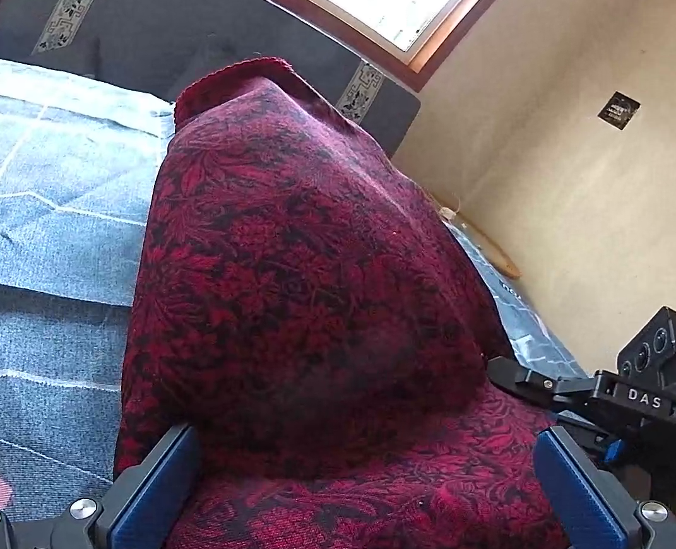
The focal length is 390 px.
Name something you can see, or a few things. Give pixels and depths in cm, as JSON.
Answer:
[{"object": "dark headboard", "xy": [166, 24], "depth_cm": 89.7}, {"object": "dark red floral-patterned garment", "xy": [303, 327], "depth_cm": 13.1}]

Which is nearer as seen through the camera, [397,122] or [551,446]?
[551,446]

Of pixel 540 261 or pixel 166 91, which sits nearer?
pixel 166 91

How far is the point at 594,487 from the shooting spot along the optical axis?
2.63 inches

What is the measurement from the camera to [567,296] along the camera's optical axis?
1494 millimetres

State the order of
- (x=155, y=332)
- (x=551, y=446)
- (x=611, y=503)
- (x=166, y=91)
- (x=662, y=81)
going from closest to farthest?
(x=611, y=503)
(x=551, y=446)
(x=155, y=332)
(x=166, y=91)
(x=662, y=81)

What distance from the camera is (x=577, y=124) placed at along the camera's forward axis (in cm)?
158.8

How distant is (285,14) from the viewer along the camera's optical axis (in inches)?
40.50

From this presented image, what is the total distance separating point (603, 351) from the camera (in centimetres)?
130.7

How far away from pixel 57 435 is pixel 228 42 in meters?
1.209

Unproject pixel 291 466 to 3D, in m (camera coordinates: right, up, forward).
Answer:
(-0.016, -0.063, 0.117)

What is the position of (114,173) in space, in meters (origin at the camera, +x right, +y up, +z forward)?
(-0.165, 0.077, 0.246)

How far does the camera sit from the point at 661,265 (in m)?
1.164

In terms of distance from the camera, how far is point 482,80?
1604 millimetres

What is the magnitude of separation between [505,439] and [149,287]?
0.531 ft

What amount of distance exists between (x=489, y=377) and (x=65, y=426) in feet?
0.691

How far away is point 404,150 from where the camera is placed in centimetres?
172.9

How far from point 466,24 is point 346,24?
55.9cm
